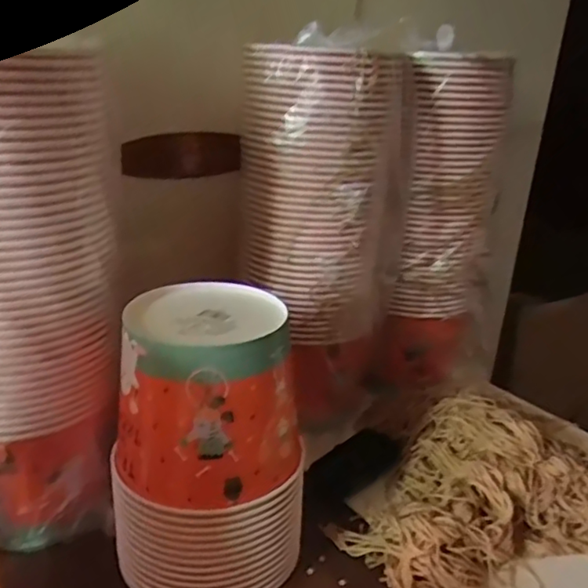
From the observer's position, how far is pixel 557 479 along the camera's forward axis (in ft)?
2.05

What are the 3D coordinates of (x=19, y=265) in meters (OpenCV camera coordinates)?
(-0.204, -0.021, 0.453)

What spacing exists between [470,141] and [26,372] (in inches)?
20.63

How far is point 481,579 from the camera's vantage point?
530mm

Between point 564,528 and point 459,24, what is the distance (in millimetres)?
994

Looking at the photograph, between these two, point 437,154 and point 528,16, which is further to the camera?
point 528,16

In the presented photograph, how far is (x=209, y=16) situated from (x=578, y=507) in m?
0.84

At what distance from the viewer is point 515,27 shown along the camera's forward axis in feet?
3.48

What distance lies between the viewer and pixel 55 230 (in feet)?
1.51

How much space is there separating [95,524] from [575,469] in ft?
1.61

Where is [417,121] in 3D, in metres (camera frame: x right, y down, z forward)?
(0.134, -0.188, 0.661)

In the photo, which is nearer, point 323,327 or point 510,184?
point 323,327

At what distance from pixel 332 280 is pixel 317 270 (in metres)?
0.02

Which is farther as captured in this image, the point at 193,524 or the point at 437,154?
the point at 437,154

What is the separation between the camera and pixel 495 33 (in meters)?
1.15

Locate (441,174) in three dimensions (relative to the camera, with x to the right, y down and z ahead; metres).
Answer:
(0.170, -0.138, 0.701)

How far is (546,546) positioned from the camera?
22.99 inches

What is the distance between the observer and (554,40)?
96.3 cm

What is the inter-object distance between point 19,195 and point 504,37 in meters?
0.98

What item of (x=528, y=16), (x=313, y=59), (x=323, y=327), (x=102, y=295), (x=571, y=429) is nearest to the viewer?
(x=102, y=295)

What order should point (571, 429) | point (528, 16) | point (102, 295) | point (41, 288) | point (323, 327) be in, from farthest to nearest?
point (528, 16) > point (571, 429) > point (323, 327) > point (102, 295) > point (41, 288)

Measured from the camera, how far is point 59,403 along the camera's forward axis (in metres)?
0.51

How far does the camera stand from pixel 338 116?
582 mm
